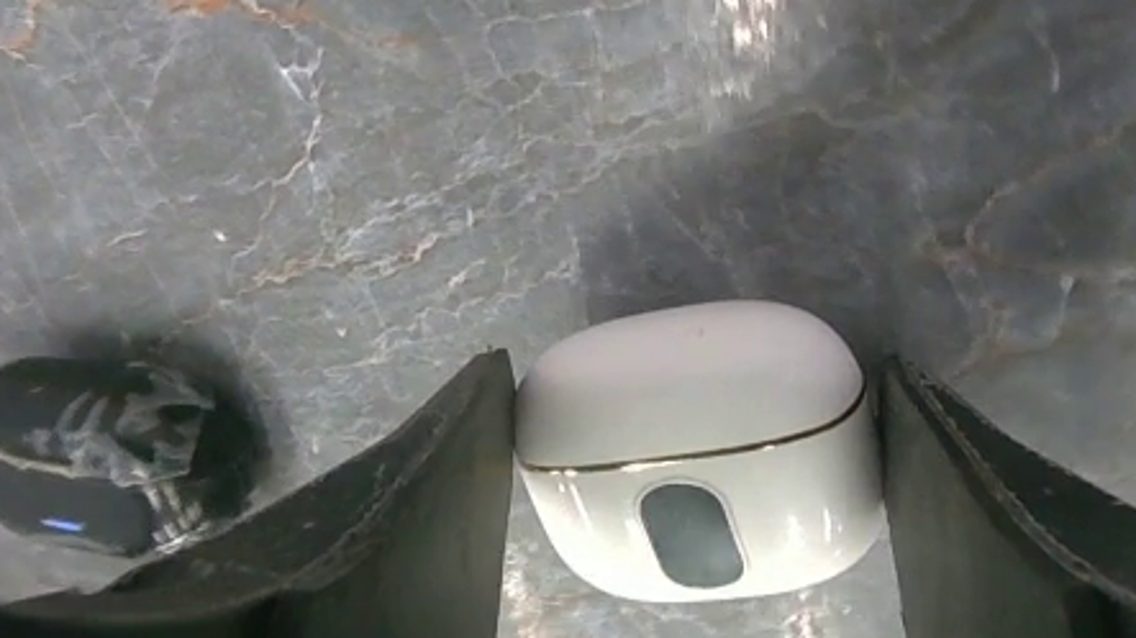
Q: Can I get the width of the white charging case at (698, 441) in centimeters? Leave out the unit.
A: 5
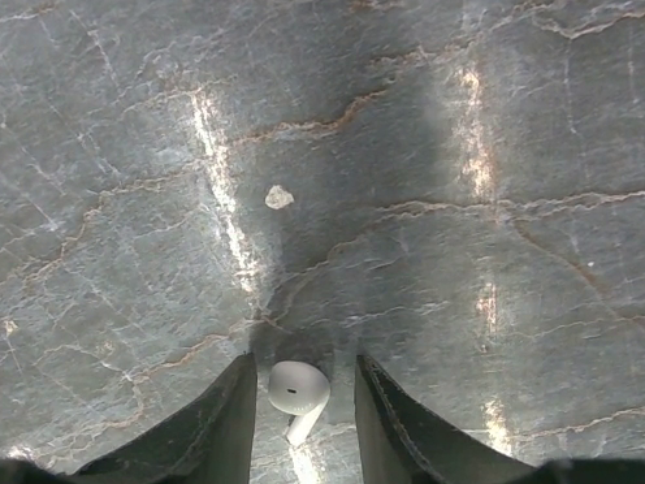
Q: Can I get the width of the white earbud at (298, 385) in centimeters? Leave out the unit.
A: 2
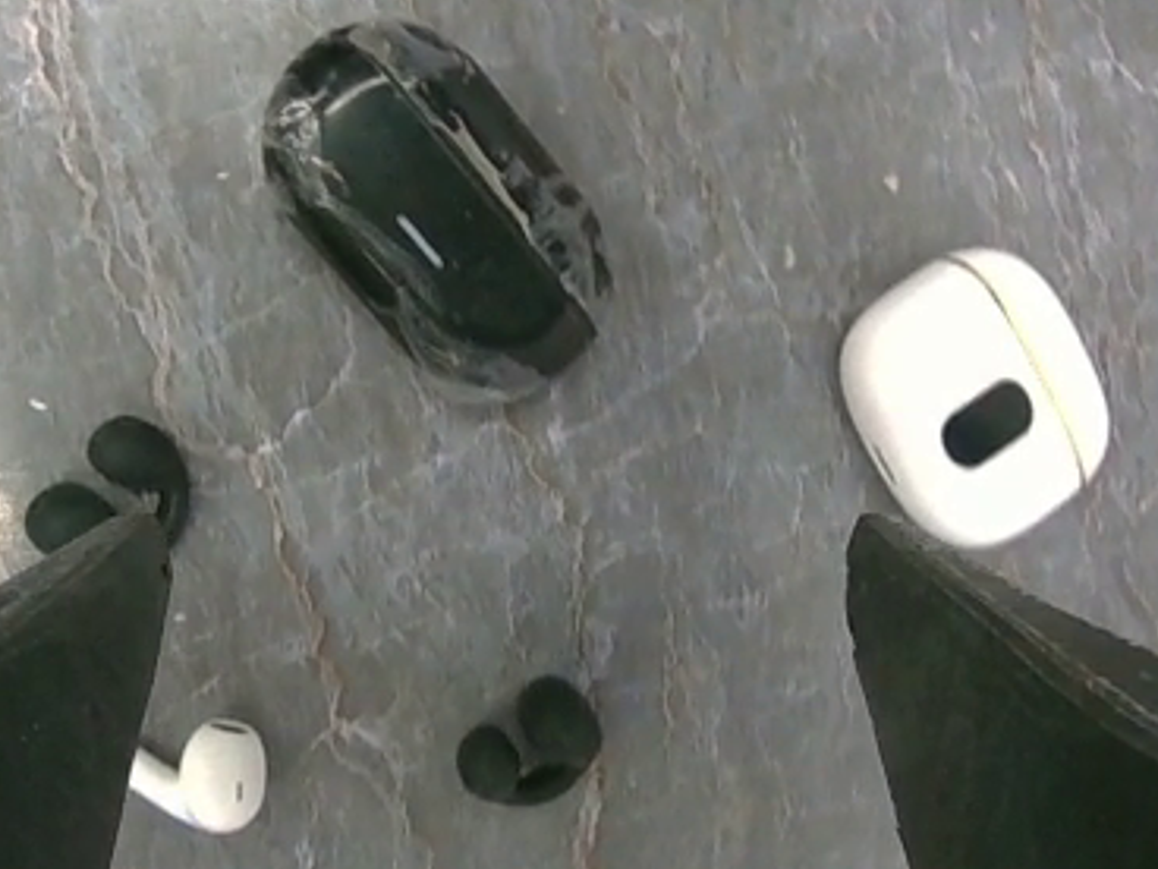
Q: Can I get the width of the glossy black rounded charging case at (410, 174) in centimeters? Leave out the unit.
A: 4
